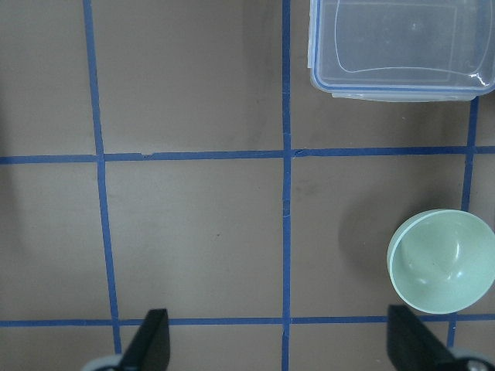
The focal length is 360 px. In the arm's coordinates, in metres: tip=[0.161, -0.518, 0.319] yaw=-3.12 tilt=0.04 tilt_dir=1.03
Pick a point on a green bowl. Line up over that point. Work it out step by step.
Green bowl: at (441, 256)
Going straight down, the gripper lands at: (264, 198)
Gap right in the picture ≈ 0.241 m
Gap up in the picture ≈ -0.084 m
Picture right, in the arm's axes = (cos(yaw), sin(yaw)) = (cos(-3.12), sin(-3.12)) = (-1.000, -0.022)
Picture up, in the arm's axes = (-sin(yaw), cos(yaw)) = (0.022, -1.000)
Move = gap right * picture right + gap up * picture up = 0.241 * (-1.000, -0.022) + (-0.084) * (0.022, -1.000) = (-0.243, 0.079) m
New position = tip + move = (0.161, -0.518) + (-0.243, 0.079) = (-0.082, -0.439) m
Distance to move = sqrt((-0.243)^2 + 0.079^2) = 0.256 m
Lined up before moving (within 0.02 m)? 0.256 >= 0.02, so no
